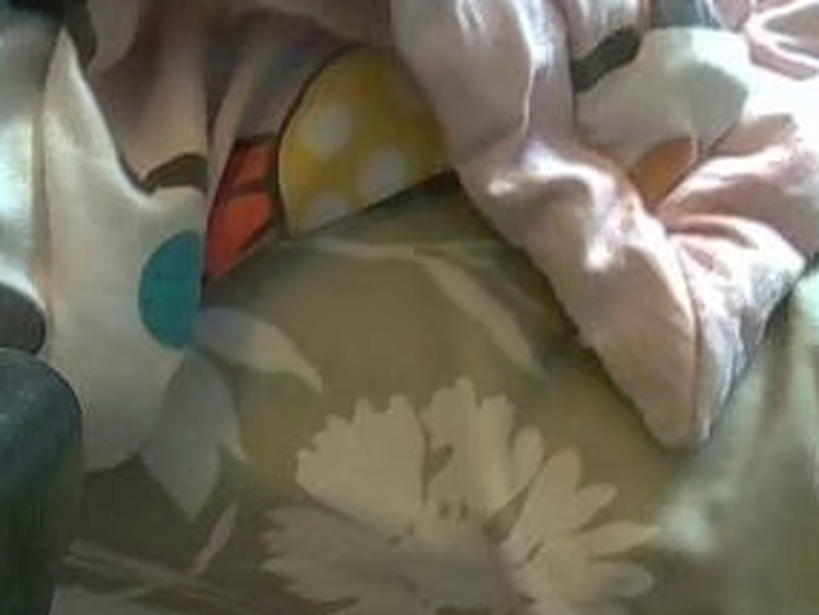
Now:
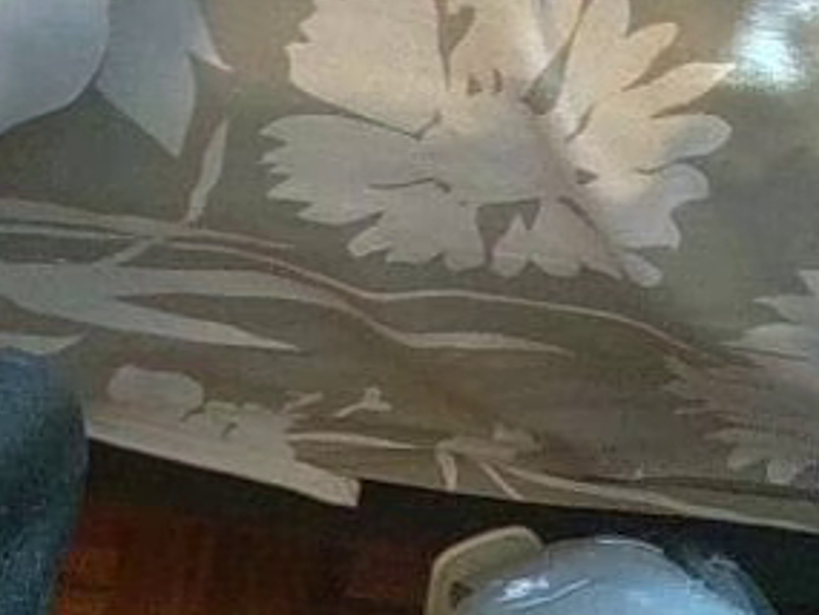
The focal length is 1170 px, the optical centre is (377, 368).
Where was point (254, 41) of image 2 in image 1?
[272, 443]
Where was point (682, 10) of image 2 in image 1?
[621, 477]
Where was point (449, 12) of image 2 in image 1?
[433, 447]
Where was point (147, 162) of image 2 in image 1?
[168, 522]
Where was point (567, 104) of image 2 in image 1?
[519, 538]
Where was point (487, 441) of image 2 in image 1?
out of view
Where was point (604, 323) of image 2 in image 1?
out of view
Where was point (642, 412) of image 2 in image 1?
out of view
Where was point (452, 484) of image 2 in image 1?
out of view
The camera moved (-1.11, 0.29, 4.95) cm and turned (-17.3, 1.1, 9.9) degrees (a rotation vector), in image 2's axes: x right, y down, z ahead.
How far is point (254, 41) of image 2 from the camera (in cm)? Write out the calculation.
Same point in image 1: (272, 443)
Lens distortion: small
Corrected for the turn = (272, 443) rotated by (17.3, -1.1, -9.9) degrees = (230, 106)
Shift in y = 106 - 41 = 65 px
Pixels from centre = 106 - 368 = -262 px
Depth = (focal length · move down - pixels from centre · move ahead) / shift = (1170 · 0.29 - (-262) · 4.95) / 65 = (339.3 - (-1296.9)) / 65 = 1636.2 / 65 = 25.2 cm
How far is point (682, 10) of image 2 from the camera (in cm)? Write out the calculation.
Same point in image 1: (621, 477)
Lens distortion: small
Corrected for the turn = (621, 477) rotated by (17.3, -1.1, -9.9) degrees = (587, 79)
Shift in x = 587 - 682 = -95 px
Pixels from centre = 587 - 377 = 210 px
Depth = (focal length · move right - pixels from centre · move ahead) / shift = (1170 · (-1.11) - 210 · 4.95) / (-95) = (-1298.7 - 1039.5) / (-95) = -2338.2 / (-95) = 24.6 cm
